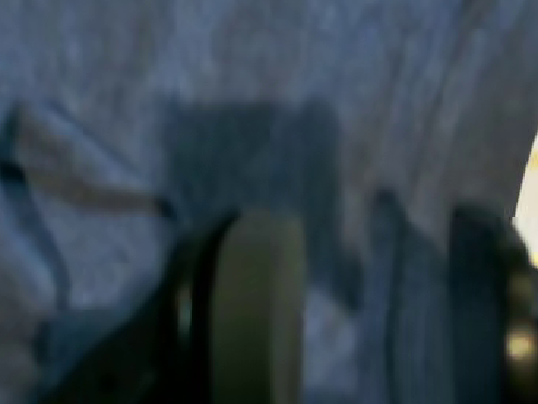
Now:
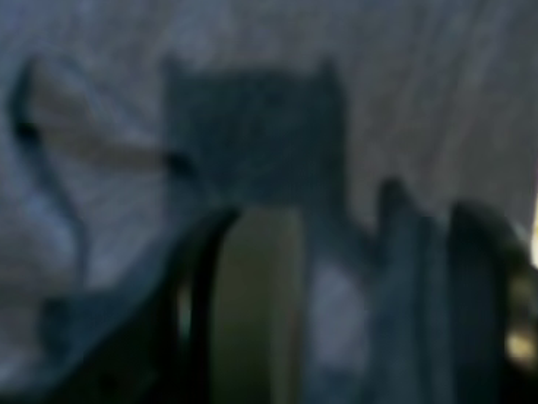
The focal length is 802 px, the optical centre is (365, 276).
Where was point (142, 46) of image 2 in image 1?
[126, 90]
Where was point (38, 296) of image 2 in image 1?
[19, 332]
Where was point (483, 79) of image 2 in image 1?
[457, 125]
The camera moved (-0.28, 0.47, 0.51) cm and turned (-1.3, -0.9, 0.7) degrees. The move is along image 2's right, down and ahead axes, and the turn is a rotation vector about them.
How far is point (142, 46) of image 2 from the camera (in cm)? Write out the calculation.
Same point in image 1: (126, 90)
Lens distortion: small
With the camera's turn undone = (126, 90) rotated by (1.3, 0.9, -0.7) degrees = (136, 74)
Disparity in y = 74 - 46 = 28 px
Pixels from centre = 74 - 276 = -202 px
Depth = (focal length * move down - pixels from centre * move ahead) / disparity = (802 * 0.47 - (-202) * 0.51) / 28 = (376.94 - (-103.02)) / 28 = 479.96 / 28 = 17.1 cm
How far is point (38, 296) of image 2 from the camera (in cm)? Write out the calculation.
Same point in image 1: (19, 332)
Lens distortion: small
With the camera's turn undone = (19, 332) rotated by (1.3, 0.9, -0.7) degrees = (35, 318)
Disparity in y = 318 - 296 = 22 px
Pixels from centre = 318 - 276 = 42 px
Depth = (focal length * move down - pixels from centre * move ahead) / disparity = (802 * 0.47 - 42 * 0.51) / 22 = (376.94 - 21.42) / 22 = 355.52 / 22 = 16.2 cm
